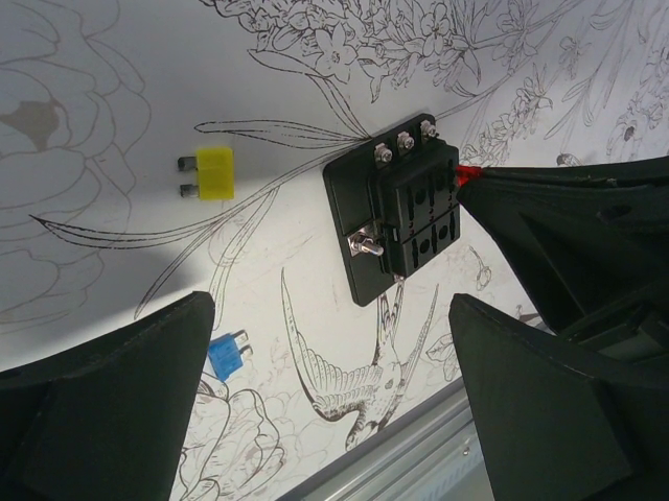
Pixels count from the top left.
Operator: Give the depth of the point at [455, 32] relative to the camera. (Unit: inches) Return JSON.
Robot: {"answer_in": 7.9}
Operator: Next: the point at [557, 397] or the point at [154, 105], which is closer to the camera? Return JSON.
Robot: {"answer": "point at [557, 397]"}
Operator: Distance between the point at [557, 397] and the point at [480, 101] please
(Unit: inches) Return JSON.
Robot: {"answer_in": 7.8}
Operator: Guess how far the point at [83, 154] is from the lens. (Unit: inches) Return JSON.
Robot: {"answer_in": 4.8}
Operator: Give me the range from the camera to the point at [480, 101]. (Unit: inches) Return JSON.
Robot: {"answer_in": 9.2}
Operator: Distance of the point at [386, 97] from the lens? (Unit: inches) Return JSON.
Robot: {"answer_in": 7.4}
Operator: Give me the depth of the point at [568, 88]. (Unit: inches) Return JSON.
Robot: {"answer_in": 11.6}
